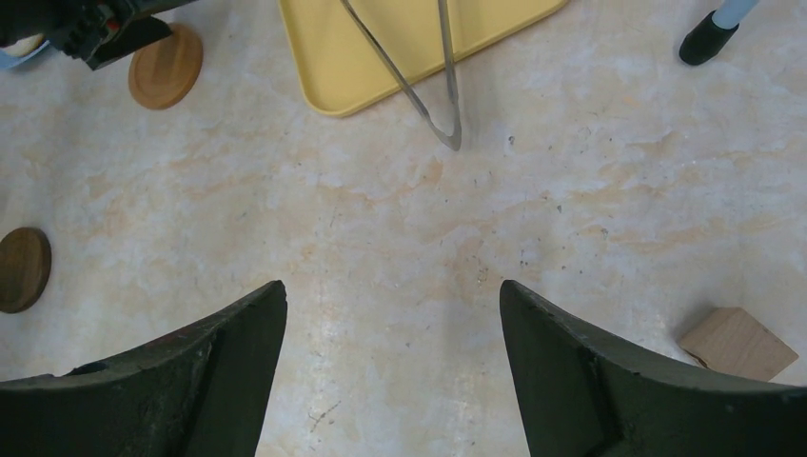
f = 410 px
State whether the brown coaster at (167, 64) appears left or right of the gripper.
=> left
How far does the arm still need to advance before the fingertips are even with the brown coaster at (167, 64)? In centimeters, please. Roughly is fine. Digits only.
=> 30
